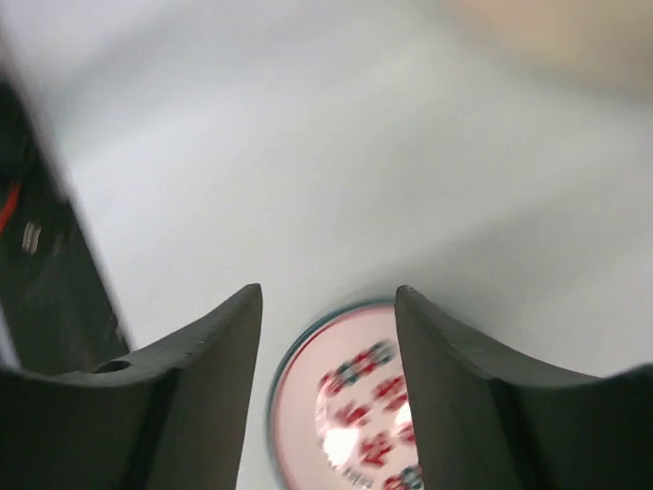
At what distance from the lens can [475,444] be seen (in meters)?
0.070

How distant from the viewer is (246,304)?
123mm

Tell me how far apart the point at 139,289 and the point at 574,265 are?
0.376 metres

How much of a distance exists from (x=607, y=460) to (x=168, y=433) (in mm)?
62

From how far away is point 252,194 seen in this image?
14.46 inches

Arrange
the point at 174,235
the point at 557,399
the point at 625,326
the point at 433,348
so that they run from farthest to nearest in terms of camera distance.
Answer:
the point at 174,235
the point at 625,326
the point at 433,348
the point at 557,399

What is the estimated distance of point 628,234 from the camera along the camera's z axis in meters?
0.302

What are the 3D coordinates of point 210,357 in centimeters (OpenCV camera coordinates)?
(-2.6, 2.5, 8.9)

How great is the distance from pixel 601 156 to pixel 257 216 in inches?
11.28

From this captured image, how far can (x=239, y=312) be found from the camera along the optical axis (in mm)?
114

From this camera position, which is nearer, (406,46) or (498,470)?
(498,470)

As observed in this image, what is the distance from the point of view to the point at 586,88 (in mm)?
320

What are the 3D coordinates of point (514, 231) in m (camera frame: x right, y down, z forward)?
(0.150, -0.009, 0.318)

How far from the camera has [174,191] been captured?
1.258 ft

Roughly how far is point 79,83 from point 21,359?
28.7cm

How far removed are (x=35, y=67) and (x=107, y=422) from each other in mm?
520

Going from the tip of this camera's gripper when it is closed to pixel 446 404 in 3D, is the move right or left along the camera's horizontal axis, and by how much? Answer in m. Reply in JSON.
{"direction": "right", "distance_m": 0.027}

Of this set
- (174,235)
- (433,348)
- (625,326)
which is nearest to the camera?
(433,348)

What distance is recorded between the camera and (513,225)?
1.046 ft

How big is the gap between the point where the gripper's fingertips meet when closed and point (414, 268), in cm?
19.6

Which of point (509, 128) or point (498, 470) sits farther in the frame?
point (509, 128)

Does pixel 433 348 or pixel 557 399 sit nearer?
pixel 557 399

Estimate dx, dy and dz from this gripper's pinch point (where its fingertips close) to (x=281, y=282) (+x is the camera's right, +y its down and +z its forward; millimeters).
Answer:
(-39, 18, 203)

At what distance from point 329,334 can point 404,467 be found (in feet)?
0.393

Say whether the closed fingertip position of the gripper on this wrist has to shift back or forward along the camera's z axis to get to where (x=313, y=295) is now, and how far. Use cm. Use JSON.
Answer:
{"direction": "forward", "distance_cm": 19.6}

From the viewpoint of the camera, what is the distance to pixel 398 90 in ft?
1.147

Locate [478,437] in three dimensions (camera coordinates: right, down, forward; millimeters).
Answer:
(26, 34, 68)
